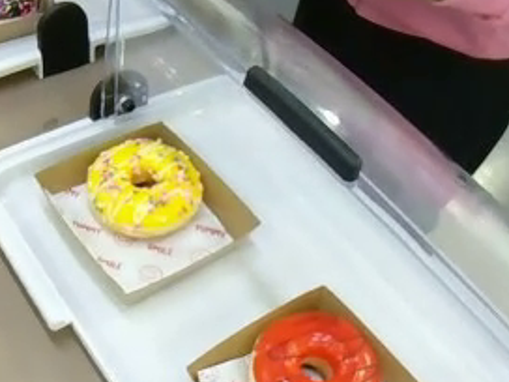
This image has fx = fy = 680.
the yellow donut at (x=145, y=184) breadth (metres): 0.091
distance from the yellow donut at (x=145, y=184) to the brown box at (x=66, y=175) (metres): 0.067
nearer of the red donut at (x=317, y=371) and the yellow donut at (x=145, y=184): red donut
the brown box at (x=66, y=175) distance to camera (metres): 0.559
